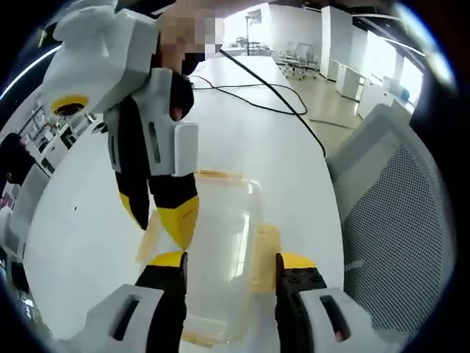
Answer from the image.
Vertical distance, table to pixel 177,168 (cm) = 14
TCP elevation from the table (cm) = 7
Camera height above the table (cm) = 20
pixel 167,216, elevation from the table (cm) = 11
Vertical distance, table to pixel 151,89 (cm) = 19
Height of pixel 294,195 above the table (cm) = 0
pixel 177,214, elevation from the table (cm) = 12
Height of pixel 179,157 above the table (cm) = 15
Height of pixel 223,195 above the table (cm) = 0
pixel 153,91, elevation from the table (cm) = 18
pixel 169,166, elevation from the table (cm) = 14
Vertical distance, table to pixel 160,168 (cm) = 14
